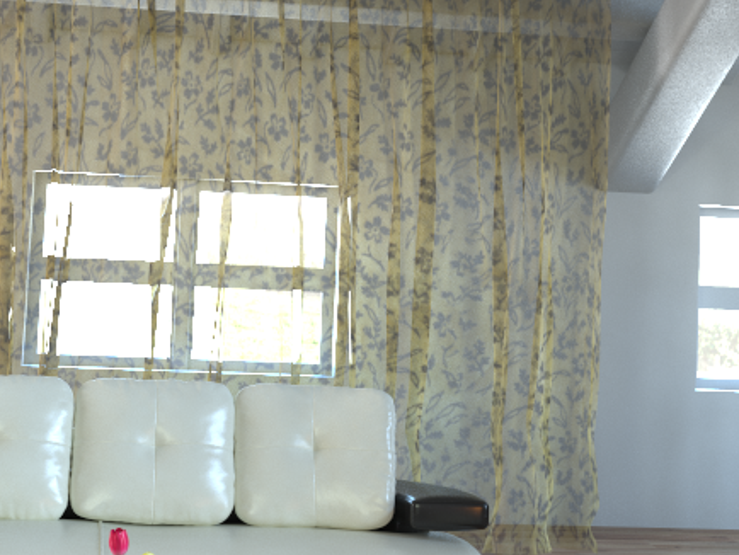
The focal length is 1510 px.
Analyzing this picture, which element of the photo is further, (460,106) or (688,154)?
(460,106)

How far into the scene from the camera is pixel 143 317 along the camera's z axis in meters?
12.2

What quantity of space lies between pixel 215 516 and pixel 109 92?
821 cm

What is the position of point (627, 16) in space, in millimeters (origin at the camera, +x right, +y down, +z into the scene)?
(1179, -1194, 6848)

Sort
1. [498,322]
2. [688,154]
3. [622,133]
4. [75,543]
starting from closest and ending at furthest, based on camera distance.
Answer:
[75,543]
[622,133]
[688,154]
[498,322]

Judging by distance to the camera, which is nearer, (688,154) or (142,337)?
(688,154)

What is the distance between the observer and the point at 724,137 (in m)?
7.66

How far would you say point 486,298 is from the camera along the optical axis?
12088 mm

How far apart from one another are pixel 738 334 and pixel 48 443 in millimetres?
4410

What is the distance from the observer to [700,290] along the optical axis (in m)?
7.78

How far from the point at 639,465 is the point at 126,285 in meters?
5.71

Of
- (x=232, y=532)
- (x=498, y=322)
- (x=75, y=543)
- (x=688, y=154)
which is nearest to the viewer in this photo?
(x=75, y=543)

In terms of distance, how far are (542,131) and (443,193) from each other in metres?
1.06

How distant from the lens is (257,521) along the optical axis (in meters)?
4.50

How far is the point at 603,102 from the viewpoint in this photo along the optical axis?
12631 mm

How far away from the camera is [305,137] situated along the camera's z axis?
12357 mm

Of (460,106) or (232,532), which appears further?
(460,106)

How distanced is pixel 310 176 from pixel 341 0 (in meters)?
1.45

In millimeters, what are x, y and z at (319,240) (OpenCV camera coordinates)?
(-408, -301, 12271)

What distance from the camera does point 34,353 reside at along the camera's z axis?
11.8 meters

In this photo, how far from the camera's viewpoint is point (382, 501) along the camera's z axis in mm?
4492

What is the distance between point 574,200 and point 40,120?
4.49 meters

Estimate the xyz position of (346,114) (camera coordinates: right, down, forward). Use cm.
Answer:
(-19, -133, 1231)
